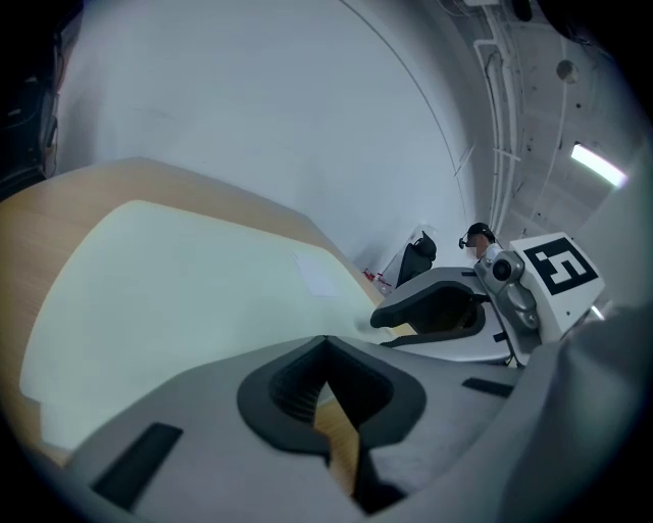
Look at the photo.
Where along the depth axis is the surface at (202, 184), counting from the camera?

approximately 49 centimeters

How far away from the viewer does the surface at (308, 150) sit?

approximately 80 centimeters

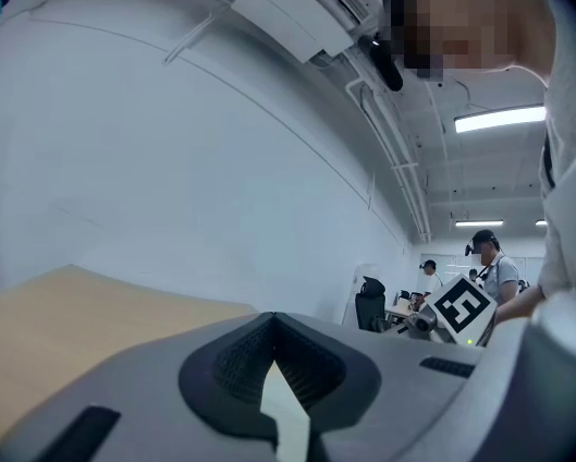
Where along the depth axis is the surface at (137, 316), counting from the camera?

approximately 36 centimeters

How far away from the viewer does the surface at (151, 135) sit?

approximately 64 centimeters

